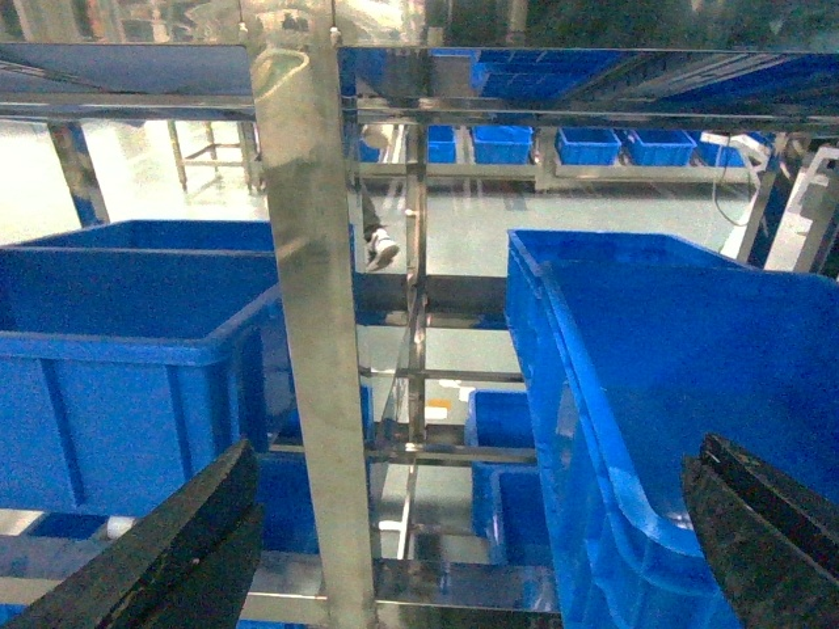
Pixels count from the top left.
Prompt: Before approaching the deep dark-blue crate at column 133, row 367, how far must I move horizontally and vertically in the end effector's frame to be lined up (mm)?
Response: Left: 237 mm and down: 162 mm.

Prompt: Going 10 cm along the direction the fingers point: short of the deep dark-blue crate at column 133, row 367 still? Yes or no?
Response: Yes.

